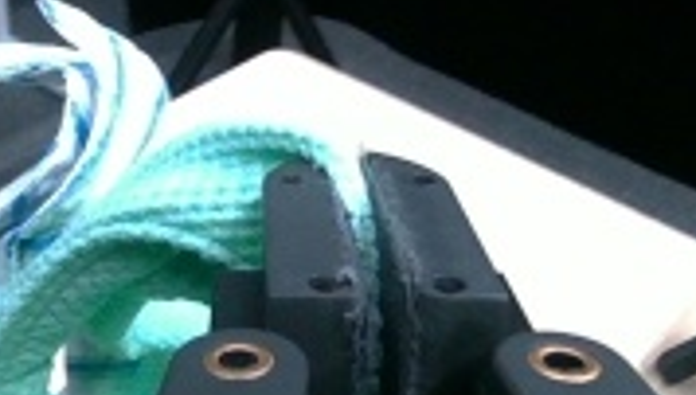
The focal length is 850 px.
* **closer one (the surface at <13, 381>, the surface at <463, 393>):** the surface at <463, 393>
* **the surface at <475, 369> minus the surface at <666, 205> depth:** -152.0 centimeters
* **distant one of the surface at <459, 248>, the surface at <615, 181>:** the surface at <615, 181>
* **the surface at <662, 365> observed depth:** 53.8 centimeters
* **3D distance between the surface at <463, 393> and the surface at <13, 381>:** 8.5 centimeters
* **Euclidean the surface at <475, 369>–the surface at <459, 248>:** 1.4 centimeters
